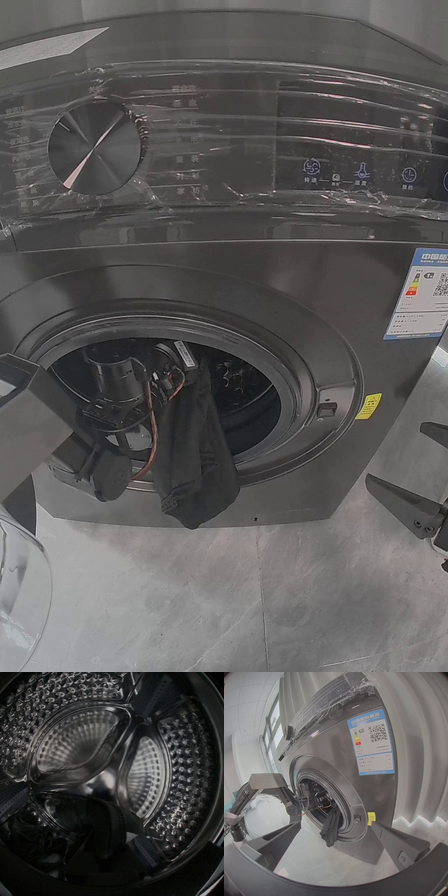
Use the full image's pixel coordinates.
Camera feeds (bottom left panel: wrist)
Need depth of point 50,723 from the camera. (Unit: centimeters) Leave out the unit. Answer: 14.6
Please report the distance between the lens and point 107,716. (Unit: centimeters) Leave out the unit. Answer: 18.1
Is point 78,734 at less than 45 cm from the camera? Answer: yes
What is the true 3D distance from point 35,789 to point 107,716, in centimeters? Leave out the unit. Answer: 32.7
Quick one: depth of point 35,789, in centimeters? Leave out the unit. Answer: 17.4
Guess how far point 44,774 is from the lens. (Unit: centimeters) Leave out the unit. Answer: 17.4
